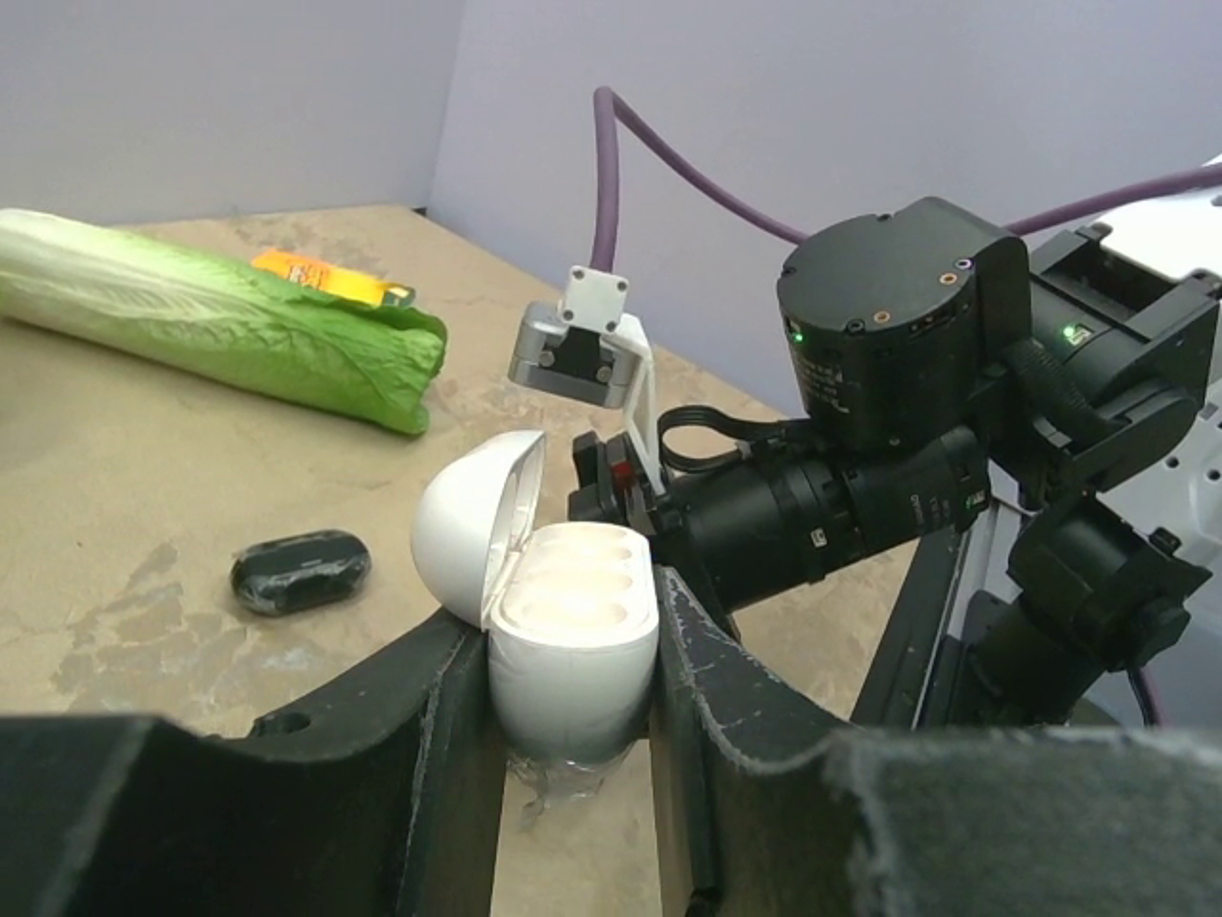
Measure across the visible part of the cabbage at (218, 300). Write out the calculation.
Actual span ≈ 7.7 cm
Endpoints: (199, 373), (230, 258)
Span in pixels = √((230 − 199)² + (373 − 258)²) = 119 px
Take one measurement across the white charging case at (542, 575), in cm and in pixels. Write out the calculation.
Actual span ≈ 4.8 cm
Endpoints: (474, 450), (631, 739)
Span in pixels = √((631 − 474)² + (739 − 450)²) = 329 px
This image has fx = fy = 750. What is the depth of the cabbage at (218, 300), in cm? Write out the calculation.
Distance from the camera = focal length × actual span ÷ span in pixels = 750 × 7.7 ÷ 119 = 48.5 cm
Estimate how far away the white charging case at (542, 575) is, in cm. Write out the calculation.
Distance from the camera = focal length × actual span ÷ span in pixels = 750 × 4.8 ÷ 329 = 10.9 cm
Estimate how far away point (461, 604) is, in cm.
10.3
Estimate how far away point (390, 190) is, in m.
0.884
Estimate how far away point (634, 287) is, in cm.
83.9
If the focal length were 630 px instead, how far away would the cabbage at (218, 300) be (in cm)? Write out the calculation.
Distance from the camera = focal length × actual span ÷ span in pixels = 630 × 7.7 ÷ 119 = 40.8 cm
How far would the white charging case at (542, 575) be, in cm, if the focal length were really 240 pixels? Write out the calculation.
Distance from the camera = focal length × actual span ÷ span in pixels = 240 × 4.8 ÷ 329 = 3.5 cm
